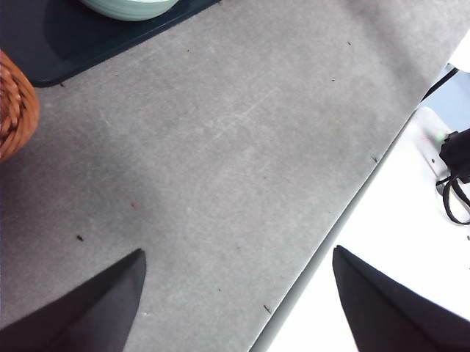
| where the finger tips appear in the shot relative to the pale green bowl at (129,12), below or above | Below. |
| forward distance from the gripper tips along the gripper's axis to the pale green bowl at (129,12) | 19.1 centimetres. |
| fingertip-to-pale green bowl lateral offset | 8.9 centimetres to the left. |
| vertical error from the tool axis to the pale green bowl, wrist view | 10.0 centimetres up. |
